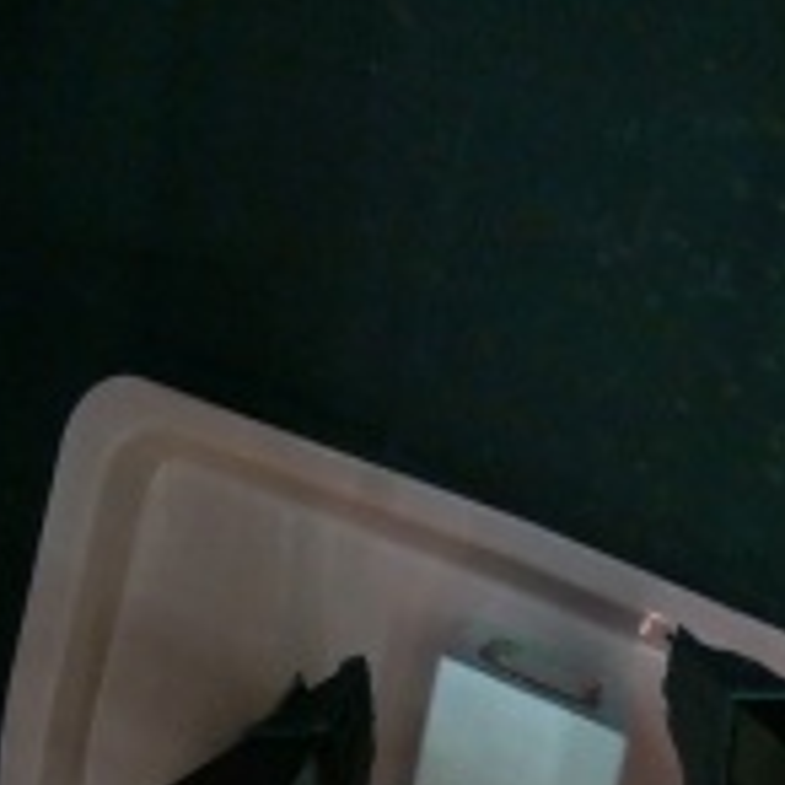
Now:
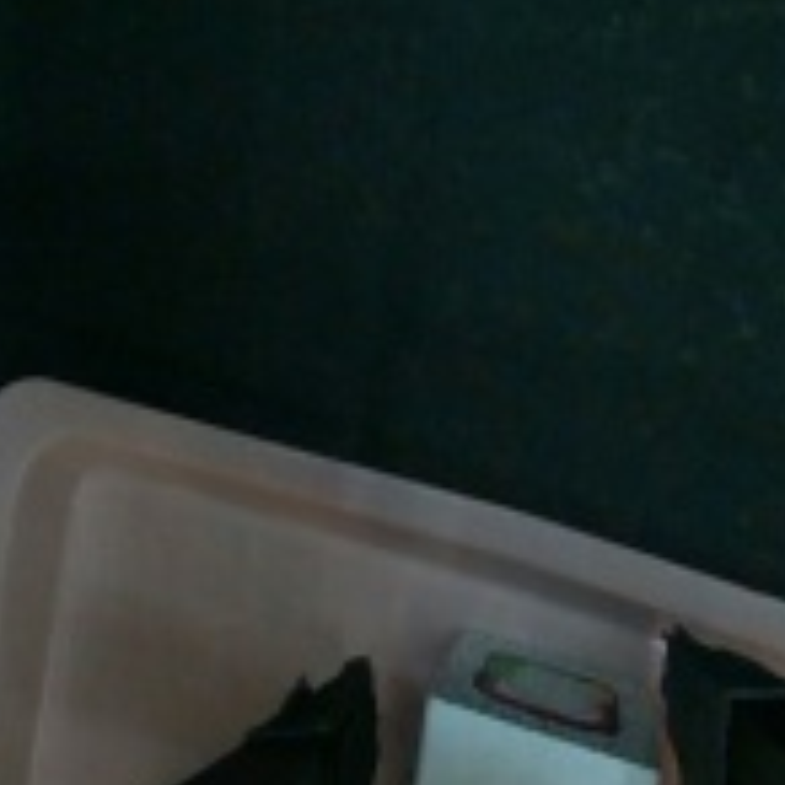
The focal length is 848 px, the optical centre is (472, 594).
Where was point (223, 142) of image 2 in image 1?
[298, 195]
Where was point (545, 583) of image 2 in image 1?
[551, 588]
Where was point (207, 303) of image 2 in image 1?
[275, 328]
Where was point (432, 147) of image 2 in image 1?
[474, 215]
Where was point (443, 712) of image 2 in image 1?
[451, 670]
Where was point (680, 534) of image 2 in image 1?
[669, 558]
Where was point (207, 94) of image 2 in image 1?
[288, 154]
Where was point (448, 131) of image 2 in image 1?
[489, 203]
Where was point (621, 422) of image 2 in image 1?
[622, 457]
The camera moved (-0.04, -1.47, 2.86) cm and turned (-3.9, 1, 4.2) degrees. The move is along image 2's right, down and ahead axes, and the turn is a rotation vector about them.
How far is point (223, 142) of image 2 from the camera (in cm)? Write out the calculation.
In image 1: (298, 195)
Lens distortion: small, but non-square pixels can throw off triangulation
Estimated depth ≈ 18.4 cm
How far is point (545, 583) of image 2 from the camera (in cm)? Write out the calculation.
In image 1: (551, 588)
Lens distortion: small
Without the rotation = (551, 588) rotated by (3.9, -1, -4.2) degrees = (534, 525)
Parallax in y = 525 - 583 = -58 px
Pixels from centre = 525 - 594 = -69 px
Depth = (focal length · move down - pixels from centre · move ahead) / parallax = (848 · (-1.47) - (-69) · 2.86) / (-58) = (-1246.56 - (-197.34)) / (-58) = -1049.22 / (-58) = 18.1 cm
